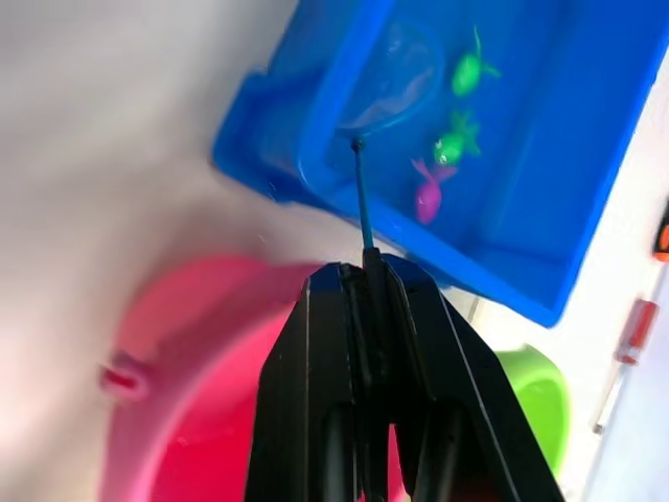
Operator: the camera and the point at (361, 332) more than 5 centimetres apart? Reply YES or NO.
Robot: YES
Operator: What is the distance between the point at (139, 141) and the point at (26, 425), measured point to point? Reply in plain English.
Robot: That's roughly 11.5 centimetres.
Operator: Tell me how far into the scene the point at (113, 249) sits, measured from the camera. Reply in plain English.
Robot: Its depth is about 15.8 centimetres.
Operator: From where this photo was taken, how far away is the point at (26, 425)? Reply in plain English.
Robot: Its depth is about 15.1 centimetres.
Operator: checking depth order, the point at (139, 141) or the point at (514, 305) nearer the camera? Reply in plain English.
Robot: I'd say the point at (139, 141).
Operator: Find the depth of the point at (407, 204). Reply in plain English.
Robot: The camera is 22.9 centimetres from the point at (407, 204).
